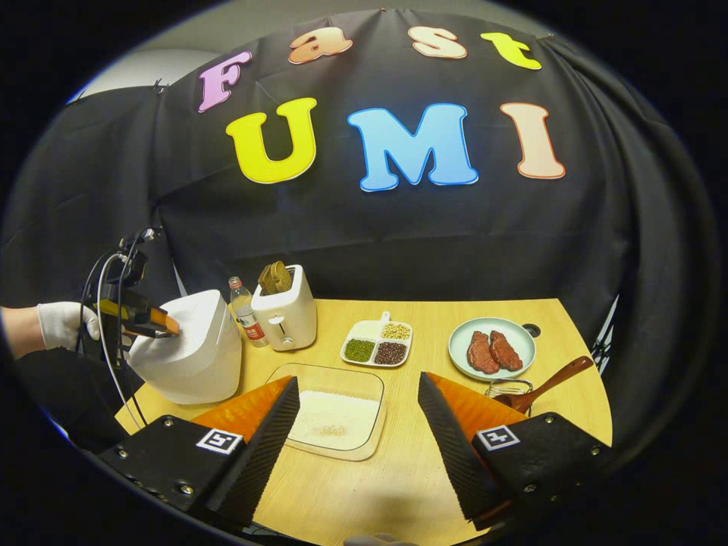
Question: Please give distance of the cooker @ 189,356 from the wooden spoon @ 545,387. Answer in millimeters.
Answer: about 570 mm

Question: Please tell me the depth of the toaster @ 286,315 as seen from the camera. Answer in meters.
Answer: about 0.500 m

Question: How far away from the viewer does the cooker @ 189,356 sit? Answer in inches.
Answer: about 13.2 in

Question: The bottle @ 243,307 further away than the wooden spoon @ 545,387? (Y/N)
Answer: Y

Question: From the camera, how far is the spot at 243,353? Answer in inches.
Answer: about 21.9 in

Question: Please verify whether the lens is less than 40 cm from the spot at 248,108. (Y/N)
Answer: N

